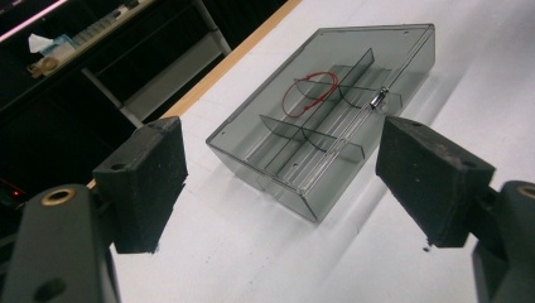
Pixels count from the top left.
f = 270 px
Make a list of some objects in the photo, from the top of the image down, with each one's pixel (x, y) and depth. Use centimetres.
1. white tissue: [37, 43]; 103.5 cm
2. clear plastic compartment box: [302, 138]; 25.0 cm

